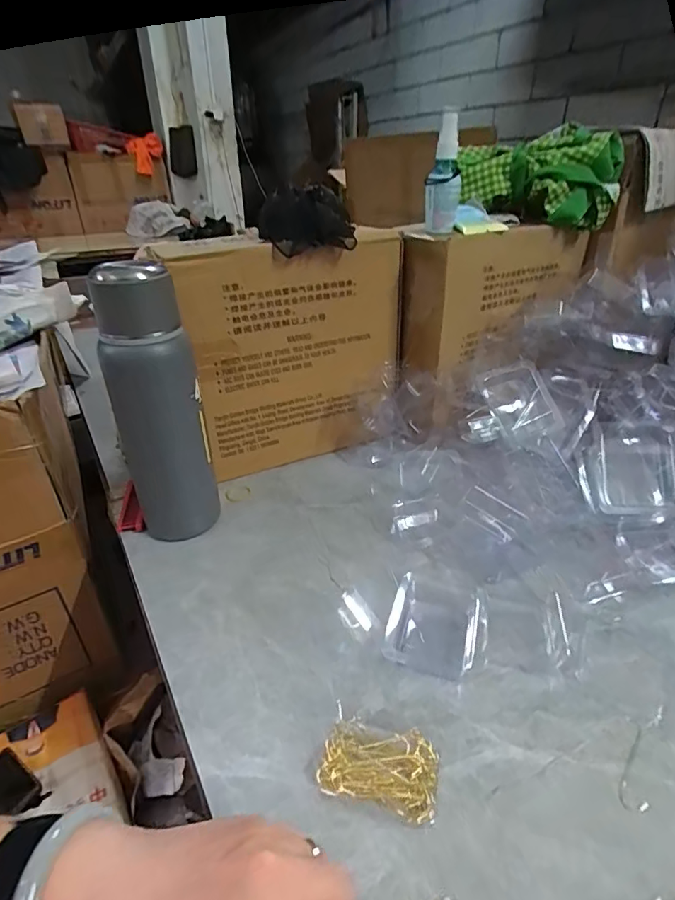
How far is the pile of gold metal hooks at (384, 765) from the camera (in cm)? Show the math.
Edges: (323, 748), (438, 786)
Actual size: about 7.9 cm
Apparent size = sqrt((438 - 323)^2 + (786 - 748)^2) = 121 px
Focal length: about 480 px
Depth = focal length * actual size / apparent size = 480 * 7.9 / 121 = 31.3 cm
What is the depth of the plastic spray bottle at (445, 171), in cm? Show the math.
Edges: (446, 108), (446, 234)
Actual size: about 13.9 cm
Apparent size = 234 - 108 = 126 px
Depth = focal length * actual size / apparent size = 480 * 13.9 / 126 = 53.0 cm
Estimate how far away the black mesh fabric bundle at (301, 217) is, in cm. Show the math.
Edges: (257, 227), (354, 227)
Actual size: about 10.4 cm
Apparent size = 354 - 257 = 97 px
Depth = focal length * actual size / apparent size = 480 * 10.4 / 97 = 51.5 cm
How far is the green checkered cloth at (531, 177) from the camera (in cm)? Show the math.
Edges: (457, 157), (620, 184)
Actual size: about 21.3 cm
Apparent size = sqrt((620 - 457)^2 + (184 - 157)^2) = 165 px
Depth = focal length * actual size / apparent size = 480 * 21.3 / 165 = 62.0 cm
